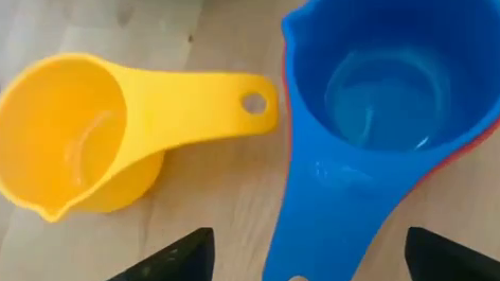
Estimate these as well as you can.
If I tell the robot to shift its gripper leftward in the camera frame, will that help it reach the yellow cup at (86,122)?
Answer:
Yes.
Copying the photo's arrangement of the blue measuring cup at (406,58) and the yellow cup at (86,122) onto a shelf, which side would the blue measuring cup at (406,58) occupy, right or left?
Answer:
Right.
